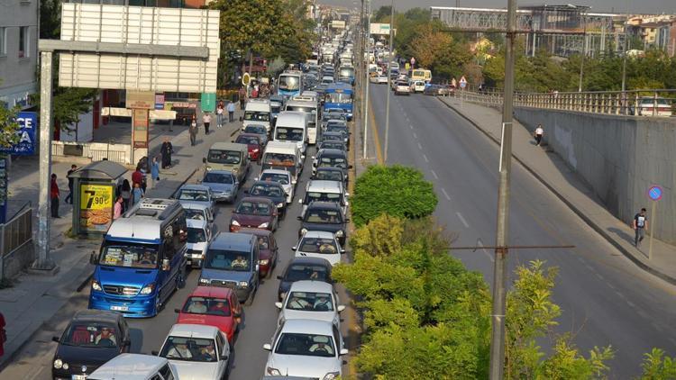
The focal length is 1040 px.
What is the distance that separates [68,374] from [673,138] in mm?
24903

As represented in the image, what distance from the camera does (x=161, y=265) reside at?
2567cm

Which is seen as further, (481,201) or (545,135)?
(545,135)

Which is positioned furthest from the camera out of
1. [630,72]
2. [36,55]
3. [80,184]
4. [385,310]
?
[630,72]

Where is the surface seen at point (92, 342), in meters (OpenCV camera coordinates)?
(-4.75, 2.96, 20.16)

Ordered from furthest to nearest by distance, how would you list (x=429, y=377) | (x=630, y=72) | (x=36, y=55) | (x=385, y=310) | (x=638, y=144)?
1. (x=630, y=72)
2. (x=36, y=55)
3. (x=638, y=144)
4. (x=385, y=310)
5. (x=429, y=377)

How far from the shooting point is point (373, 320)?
18516 millimetres

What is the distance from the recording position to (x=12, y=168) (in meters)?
44.8

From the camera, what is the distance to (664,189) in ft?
124

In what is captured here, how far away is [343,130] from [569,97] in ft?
44.9

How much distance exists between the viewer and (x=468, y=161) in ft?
187

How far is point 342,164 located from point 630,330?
23183 millimetres

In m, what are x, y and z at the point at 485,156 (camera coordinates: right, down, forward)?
(8.43, -1.93, 59.56)

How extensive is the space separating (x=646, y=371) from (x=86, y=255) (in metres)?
22.2

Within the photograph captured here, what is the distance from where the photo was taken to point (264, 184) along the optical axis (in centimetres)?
3984

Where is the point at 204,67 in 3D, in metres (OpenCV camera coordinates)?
(-3.97, -3.65, 30.89)

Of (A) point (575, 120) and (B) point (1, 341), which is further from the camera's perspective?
(A) point (575, 120)

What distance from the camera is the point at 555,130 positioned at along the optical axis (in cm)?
6247

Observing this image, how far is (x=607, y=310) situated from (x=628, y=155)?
634 inches

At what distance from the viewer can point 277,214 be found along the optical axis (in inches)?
1463

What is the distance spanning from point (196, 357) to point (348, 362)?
3.84 metres

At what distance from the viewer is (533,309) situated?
13.2 metres

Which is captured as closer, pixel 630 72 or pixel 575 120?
pixel 575 120
